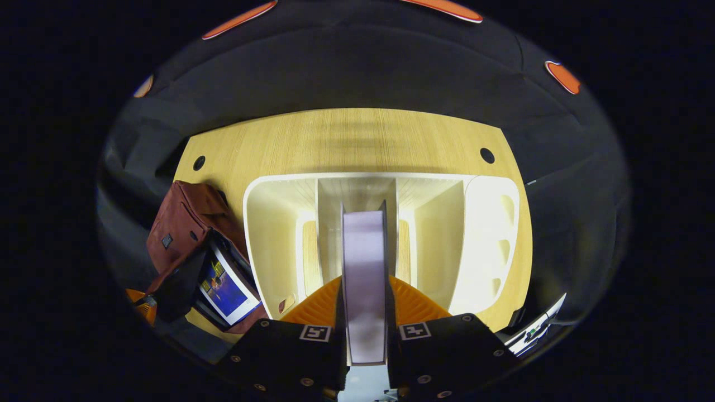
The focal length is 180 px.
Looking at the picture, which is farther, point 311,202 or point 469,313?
point 311,202

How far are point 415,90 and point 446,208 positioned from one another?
0.945 feet

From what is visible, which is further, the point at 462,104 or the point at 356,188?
the point at 462,104

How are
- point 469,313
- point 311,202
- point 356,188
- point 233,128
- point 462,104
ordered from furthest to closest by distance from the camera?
point 233,128 → point 462,104 → point 311,202 → point 356,188 → point 469,313

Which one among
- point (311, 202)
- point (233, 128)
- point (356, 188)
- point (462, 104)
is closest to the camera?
point (356, 188)

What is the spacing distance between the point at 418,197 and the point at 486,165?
30.7cm

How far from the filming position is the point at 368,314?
0.364 ft

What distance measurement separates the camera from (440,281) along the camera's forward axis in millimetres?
233

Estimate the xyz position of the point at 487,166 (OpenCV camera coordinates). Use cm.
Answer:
(34.8, -12.1, 38.1)

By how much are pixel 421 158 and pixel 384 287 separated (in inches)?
13.41

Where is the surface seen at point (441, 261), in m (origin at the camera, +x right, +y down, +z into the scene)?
(0.126, 0.095, 0.241)

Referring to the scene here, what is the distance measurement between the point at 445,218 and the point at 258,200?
24.5 cm

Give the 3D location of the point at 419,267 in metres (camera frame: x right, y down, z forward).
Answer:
(0.120, 0.138, 0.322)

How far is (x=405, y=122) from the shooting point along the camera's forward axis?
0.397 metres

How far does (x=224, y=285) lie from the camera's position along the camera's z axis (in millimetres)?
251

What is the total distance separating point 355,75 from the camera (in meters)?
0.250

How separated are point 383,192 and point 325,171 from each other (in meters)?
0.188

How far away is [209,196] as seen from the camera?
0.279 meters

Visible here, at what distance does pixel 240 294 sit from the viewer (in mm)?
248

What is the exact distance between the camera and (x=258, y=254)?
0.192m

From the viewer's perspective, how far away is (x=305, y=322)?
0.251ft

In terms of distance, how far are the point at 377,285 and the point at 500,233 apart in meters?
0.185

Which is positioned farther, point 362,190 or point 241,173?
point 241,173
